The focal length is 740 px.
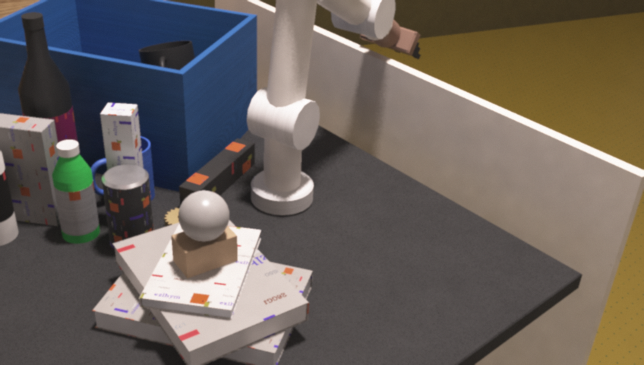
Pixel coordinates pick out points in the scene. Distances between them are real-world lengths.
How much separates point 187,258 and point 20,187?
0.364m

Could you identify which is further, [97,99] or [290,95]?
[97,99]

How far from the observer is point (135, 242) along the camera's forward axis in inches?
40.52

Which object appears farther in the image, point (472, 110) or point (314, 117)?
point (472, 110)

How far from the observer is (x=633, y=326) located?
2.307 metres

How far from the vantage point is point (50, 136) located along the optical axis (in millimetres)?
1097

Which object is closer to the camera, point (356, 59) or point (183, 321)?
point (183, 321)

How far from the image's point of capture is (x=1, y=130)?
107.8cm

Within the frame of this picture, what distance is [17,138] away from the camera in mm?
1080

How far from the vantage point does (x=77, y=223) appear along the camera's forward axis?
3.618 feet

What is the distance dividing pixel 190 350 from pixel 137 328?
0.124 meters

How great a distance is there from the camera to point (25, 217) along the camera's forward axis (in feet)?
3.798

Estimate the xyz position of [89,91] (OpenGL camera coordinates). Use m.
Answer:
(-0.381, 0.149, -1.210)

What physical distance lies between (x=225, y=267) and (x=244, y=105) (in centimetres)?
51.6

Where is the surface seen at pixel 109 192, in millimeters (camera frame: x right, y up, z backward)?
(-302, -15, -1048)

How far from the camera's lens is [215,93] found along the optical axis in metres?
1.269
